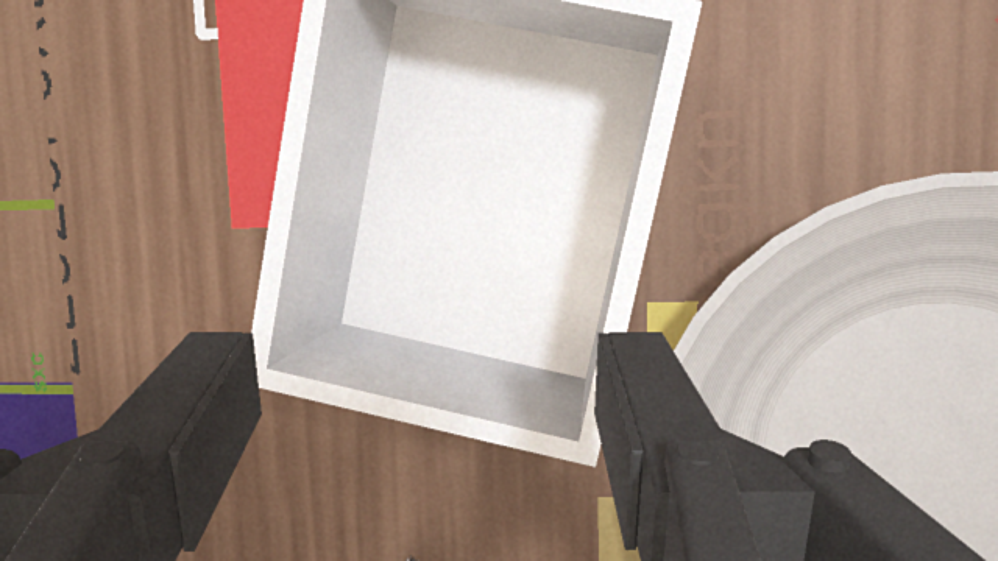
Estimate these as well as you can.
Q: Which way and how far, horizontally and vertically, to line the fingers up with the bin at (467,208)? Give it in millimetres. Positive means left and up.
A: (-4, +1)
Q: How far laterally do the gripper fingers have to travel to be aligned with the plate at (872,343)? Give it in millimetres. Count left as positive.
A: -106
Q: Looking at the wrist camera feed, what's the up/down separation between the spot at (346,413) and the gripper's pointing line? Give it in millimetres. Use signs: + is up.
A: -57
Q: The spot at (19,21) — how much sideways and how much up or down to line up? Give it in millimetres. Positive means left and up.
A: (+119, +45)
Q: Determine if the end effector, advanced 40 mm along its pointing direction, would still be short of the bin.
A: Yes
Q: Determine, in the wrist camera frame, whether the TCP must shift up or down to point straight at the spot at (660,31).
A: up
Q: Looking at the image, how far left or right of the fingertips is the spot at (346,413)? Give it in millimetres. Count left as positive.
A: +30
